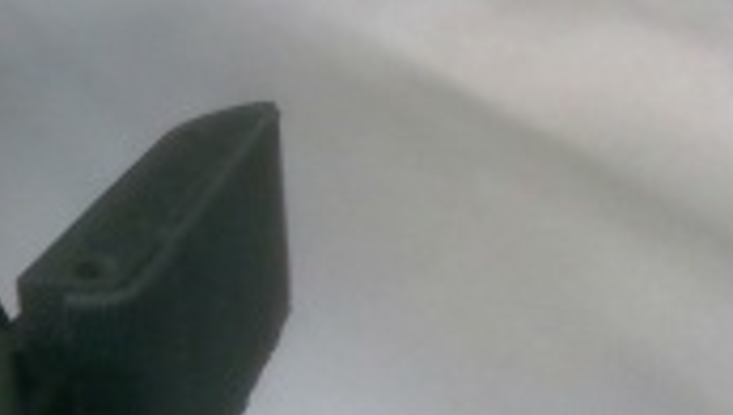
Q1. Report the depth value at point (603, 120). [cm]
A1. It's about 24.6cm away.

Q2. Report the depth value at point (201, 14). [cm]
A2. It's about 34.1cm away.

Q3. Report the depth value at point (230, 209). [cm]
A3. It's about 8.6cm away.

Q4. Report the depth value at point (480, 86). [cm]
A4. It's about 27.1cm away.

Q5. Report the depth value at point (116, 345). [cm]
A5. It's about 6.9cm away.

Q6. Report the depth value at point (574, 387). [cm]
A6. It's about 20.1cm away.

